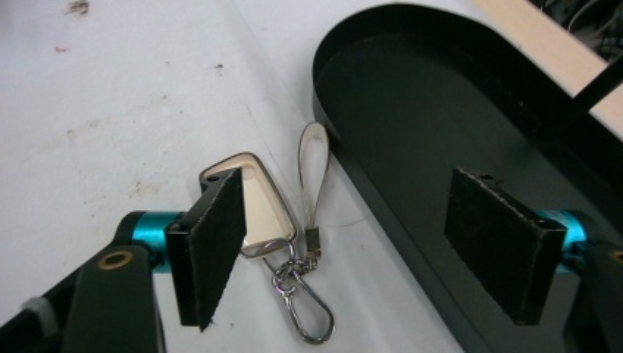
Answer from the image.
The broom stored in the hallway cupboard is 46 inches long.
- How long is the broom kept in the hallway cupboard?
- The broom is 46 inches long.
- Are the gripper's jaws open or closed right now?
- Open
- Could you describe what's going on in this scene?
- A gripper with black padded fingers and teal parts is held above a white, slightly stained surface. Between its fingers lies a beige and silver key fob or tag with a strap loop and a metal clip. A black tray with a rounded end sits beside it.
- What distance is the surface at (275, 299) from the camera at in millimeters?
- Approx. 179 mm
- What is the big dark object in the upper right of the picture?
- A black tray
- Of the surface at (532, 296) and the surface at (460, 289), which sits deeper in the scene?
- The surface at (460, 289)
